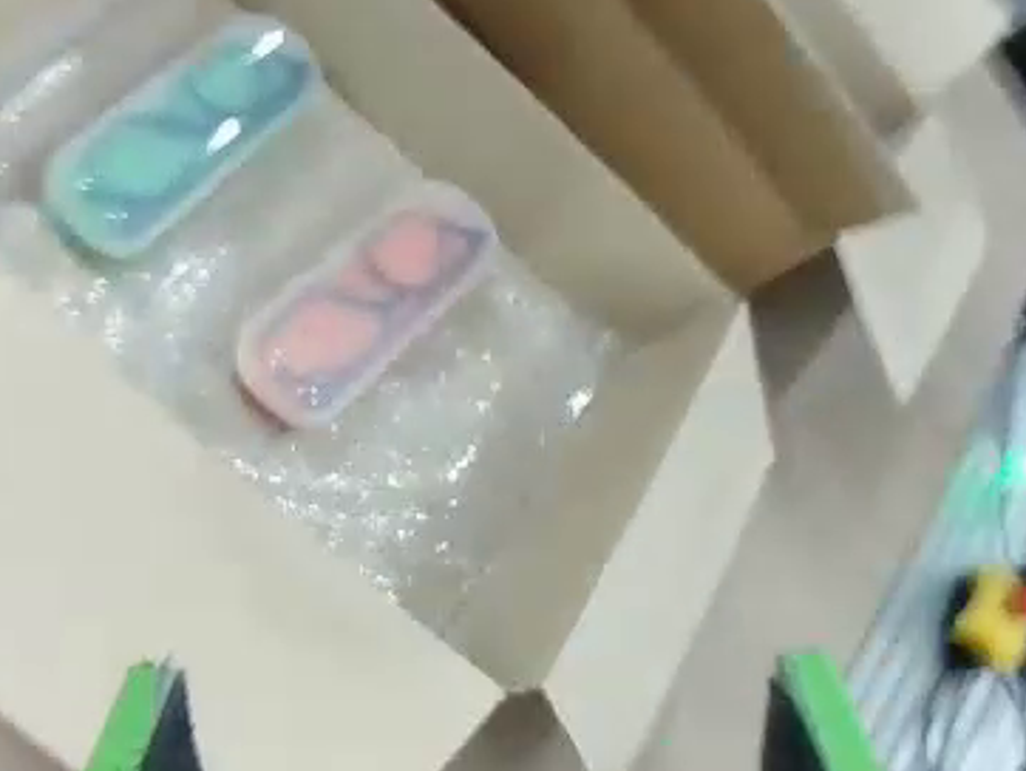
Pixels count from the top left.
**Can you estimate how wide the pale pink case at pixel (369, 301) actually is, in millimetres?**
64 mm

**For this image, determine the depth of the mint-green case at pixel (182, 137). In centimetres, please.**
48.1 cm

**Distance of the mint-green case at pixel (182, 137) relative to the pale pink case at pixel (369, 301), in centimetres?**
12.9 cm

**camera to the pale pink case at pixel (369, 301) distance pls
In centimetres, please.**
53.3 cm

